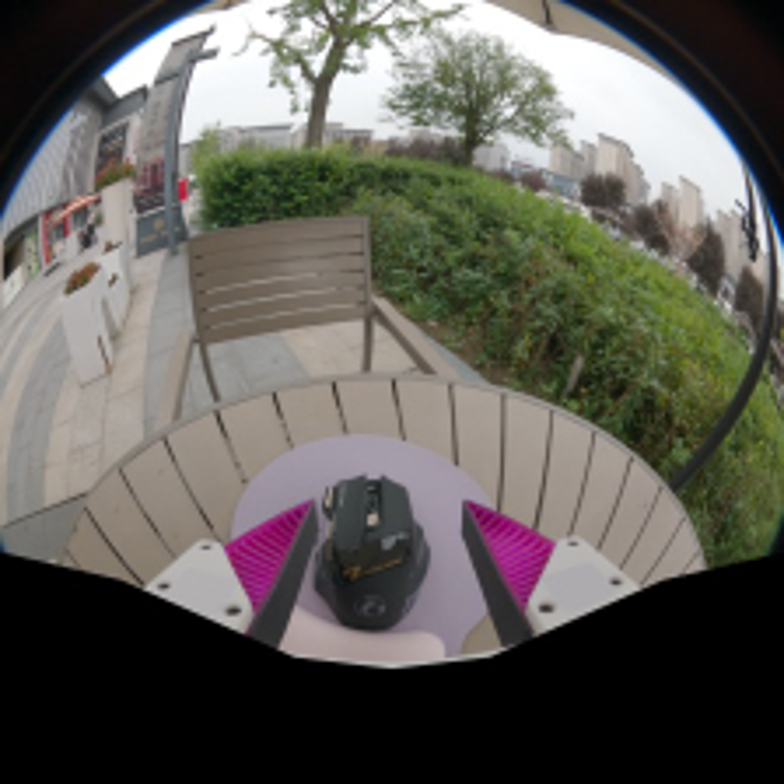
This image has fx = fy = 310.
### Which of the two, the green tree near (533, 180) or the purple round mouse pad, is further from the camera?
the green tree

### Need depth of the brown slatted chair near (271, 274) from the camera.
69.5 centimeters

